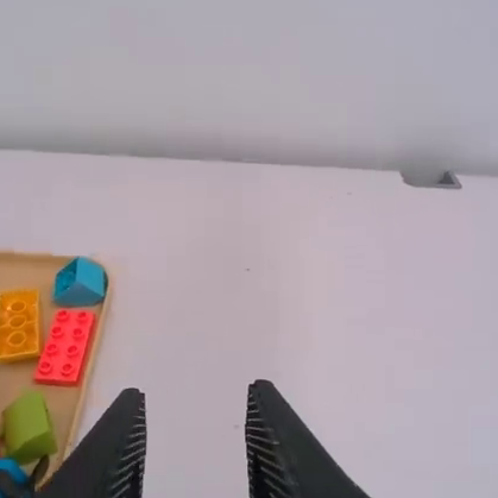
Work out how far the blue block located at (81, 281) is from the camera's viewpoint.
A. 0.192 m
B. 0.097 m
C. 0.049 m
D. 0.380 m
D.
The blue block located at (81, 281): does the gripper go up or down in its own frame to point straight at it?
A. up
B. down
B.
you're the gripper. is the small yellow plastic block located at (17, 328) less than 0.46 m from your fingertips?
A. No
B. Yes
B.
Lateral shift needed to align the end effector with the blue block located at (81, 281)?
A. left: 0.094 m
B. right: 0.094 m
A.
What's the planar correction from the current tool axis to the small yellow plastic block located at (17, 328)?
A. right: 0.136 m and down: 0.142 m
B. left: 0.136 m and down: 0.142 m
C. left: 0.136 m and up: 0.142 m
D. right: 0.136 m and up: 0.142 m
B.
